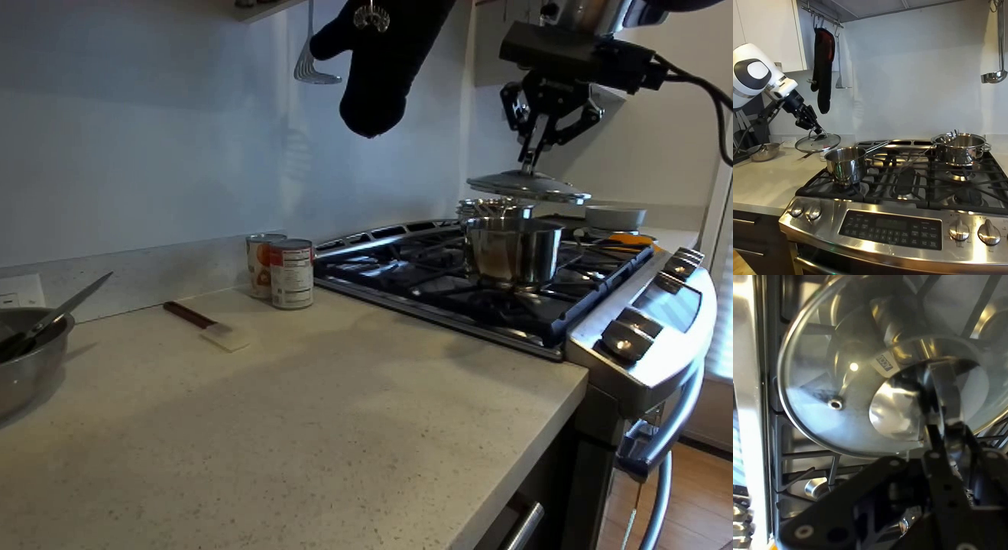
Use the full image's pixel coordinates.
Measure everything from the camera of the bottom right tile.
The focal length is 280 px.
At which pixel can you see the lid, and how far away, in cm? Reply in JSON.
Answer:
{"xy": [812, 385], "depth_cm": 18.0}

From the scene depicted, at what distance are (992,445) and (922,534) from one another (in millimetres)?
649

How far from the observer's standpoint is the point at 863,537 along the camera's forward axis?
0.100m

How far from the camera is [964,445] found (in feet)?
0.478

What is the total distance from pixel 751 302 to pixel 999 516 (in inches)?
12.08

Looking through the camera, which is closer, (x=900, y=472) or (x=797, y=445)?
(x=900, y=472)

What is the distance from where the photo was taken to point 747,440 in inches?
18.01

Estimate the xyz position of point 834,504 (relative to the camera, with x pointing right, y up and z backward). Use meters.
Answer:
(-0.012, -0.031, -0.096)

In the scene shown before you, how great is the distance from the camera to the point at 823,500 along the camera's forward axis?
9.9 centimetres

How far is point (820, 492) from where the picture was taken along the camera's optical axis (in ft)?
2.142

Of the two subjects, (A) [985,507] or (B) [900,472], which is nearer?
(A) [985,507]

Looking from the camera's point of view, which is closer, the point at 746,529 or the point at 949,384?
the point at 949,384

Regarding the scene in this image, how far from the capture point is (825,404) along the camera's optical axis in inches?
7.44

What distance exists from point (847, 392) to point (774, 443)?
0.311 metres

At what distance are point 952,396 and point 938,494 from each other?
0.223 feet

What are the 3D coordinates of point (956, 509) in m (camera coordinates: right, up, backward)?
(0.027, -0.030, -0.084)

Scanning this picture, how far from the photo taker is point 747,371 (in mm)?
364

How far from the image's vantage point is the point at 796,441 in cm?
47.6
